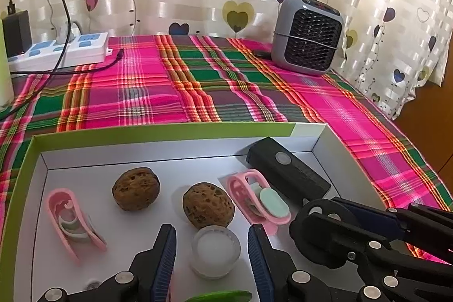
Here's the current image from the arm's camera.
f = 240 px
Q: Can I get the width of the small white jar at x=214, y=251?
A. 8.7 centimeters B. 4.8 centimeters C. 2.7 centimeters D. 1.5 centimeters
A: C.
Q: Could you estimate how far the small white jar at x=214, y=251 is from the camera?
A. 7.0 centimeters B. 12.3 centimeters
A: B.
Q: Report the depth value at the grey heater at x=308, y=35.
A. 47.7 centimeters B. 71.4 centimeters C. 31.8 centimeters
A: C.
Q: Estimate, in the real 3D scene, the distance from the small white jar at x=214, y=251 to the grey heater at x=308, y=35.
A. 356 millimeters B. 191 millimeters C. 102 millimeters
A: A.
